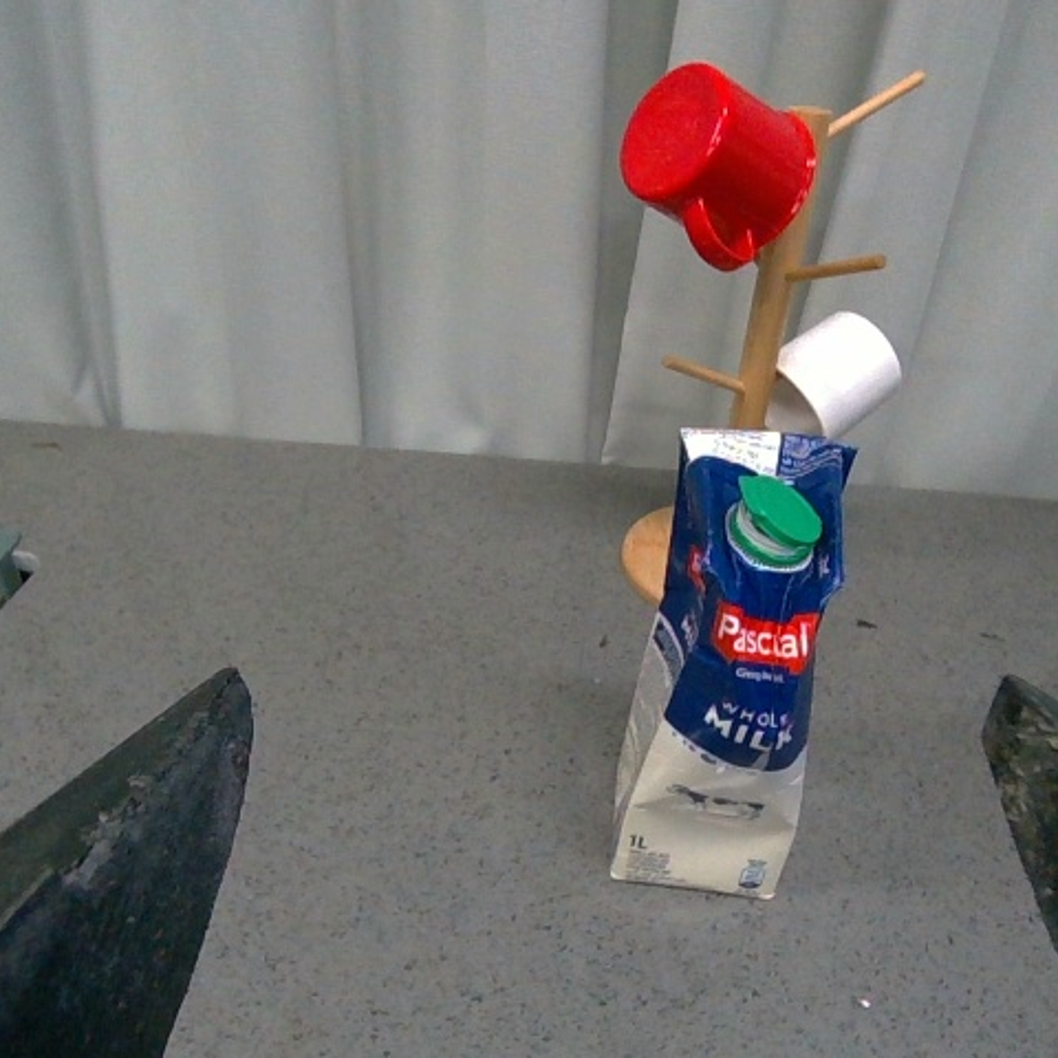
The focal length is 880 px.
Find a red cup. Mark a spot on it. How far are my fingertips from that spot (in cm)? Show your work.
Where the fingertips would meet: pixel (619, 703), depth ≈ 10.2 cm
Red cup: pixel (724, 164), depth ≈ 40.0 cm
Ahead = object depth − fingertip depth = 40.0 − 10.2 = 29.8 cm
Right of the fingertips ≈ 7.8 cm
Down from the fingertips ≈ -19.1 cm
Distance = √(ahead² + right² + down²) = √(29.8² + 7.8² + (-19.1)²) = 36.2 cm
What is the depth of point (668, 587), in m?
0.367
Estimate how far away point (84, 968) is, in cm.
6.9
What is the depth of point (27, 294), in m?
0.673
